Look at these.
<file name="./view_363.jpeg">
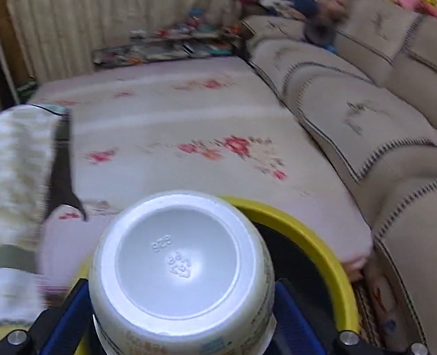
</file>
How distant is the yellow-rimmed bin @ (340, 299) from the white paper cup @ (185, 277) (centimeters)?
Best guess: 15.9 cm.

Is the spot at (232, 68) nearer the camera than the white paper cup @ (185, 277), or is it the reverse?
It looks like the white paper cup @ (185, 277) is nearer.

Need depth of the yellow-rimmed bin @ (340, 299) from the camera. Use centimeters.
Estimated at 18.3 cm.

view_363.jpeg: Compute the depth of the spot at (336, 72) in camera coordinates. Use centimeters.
Somewhere near 121.5 cm.

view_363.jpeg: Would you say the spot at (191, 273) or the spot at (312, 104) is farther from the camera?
It would be the spot at (312, 104).

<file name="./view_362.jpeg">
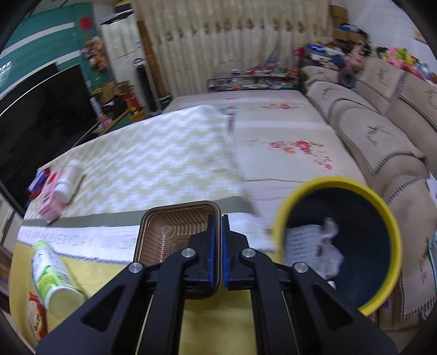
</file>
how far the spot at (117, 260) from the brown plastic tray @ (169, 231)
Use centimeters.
9.0 cm or so.

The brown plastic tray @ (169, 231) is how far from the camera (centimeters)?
Estimated at 13.0 cm.

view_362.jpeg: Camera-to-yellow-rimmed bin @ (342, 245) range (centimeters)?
About 26.0 cm from the camera.

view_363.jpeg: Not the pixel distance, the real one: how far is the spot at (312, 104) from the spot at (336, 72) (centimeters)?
31.3 cm or so.

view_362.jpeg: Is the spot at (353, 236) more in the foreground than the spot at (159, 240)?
No.

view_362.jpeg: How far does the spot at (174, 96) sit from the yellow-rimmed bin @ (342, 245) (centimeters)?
I get 285.3 cm.

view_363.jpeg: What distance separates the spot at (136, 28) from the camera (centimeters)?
The spot at (136, 28) sits about 224.0 cm away.

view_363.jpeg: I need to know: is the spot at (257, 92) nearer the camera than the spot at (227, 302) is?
No.

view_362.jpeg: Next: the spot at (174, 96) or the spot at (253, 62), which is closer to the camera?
It's the spot at (253, 62).

